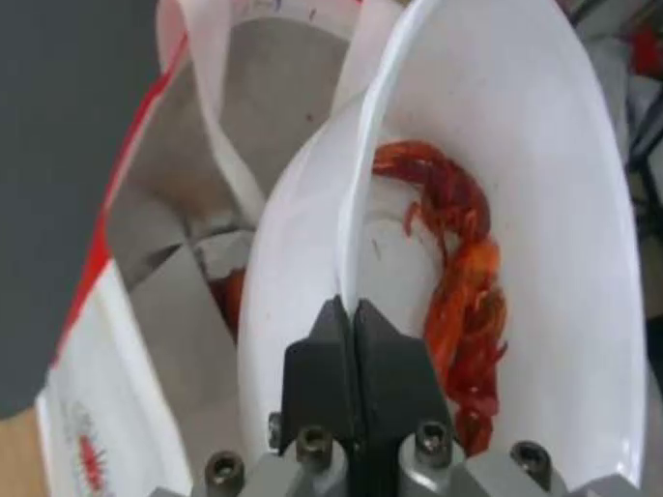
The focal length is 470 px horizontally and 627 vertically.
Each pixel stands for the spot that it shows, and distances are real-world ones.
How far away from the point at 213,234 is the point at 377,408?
0.312 metres

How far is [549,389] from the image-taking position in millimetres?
265

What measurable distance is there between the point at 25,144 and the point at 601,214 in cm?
43.5

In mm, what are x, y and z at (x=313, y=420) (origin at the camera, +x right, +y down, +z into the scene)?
(-4, 28, 101)

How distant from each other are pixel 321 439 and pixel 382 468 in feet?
0.049

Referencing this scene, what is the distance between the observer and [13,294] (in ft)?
1.217

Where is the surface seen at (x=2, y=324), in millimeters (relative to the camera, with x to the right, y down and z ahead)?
(-266, 46, 364)

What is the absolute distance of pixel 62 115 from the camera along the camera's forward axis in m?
0.418

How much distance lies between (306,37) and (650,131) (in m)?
2.661

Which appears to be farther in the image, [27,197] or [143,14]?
[143,14]

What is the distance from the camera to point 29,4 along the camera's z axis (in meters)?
0.426

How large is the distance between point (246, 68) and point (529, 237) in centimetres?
18.0

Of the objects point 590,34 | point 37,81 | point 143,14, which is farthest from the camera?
point 590,34

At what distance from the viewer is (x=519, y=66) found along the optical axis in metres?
0.233

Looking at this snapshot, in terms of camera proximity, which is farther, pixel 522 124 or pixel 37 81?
pixel 37 81

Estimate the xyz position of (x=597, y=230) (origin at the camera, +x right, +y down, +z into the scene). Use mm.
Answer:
(142, -7, 256)

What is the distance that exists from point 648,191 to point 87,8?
2845mm

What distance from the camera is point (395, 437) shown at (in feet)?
0.317

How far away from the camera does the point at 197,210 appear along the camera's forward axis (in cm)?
37.1

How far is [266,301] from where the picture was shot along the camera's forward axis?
174 millimetres

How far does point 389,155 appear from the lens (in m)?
0.244

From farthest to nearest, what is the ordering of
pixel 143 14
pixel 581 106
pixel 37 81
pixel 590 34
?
pixel 590 34 > pixel 143 14 > pixel 37 81 > pixel 581 106
